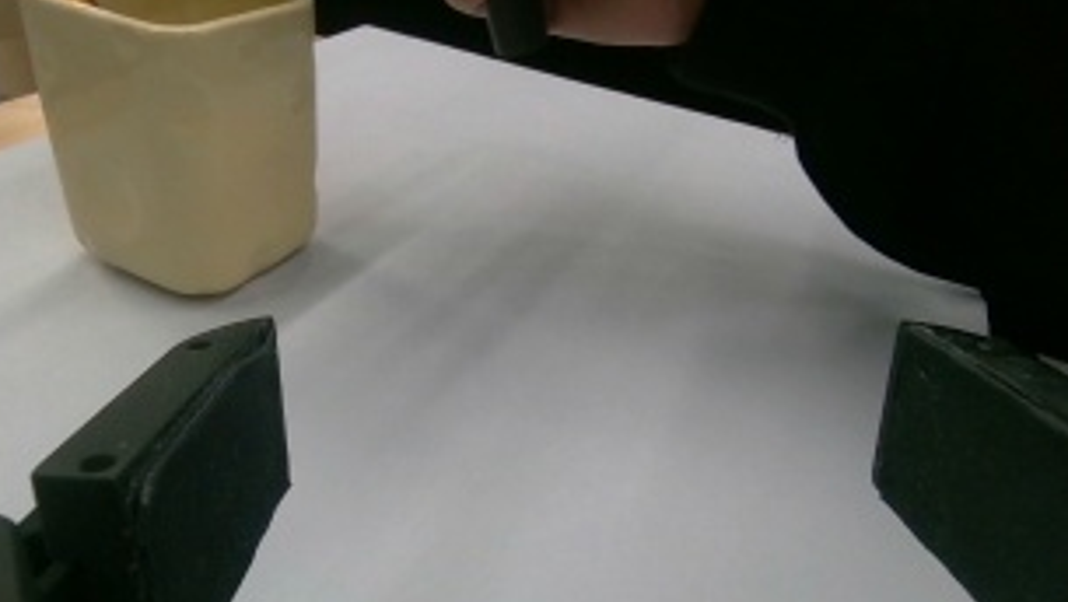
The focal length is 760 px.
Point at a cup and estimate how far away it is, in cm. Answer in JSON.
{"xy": [173, 64], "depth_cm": 25.2}
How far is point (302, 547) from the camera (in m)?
0.229
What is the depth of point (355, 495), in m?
0.248
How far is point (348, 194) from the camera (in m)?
0.407
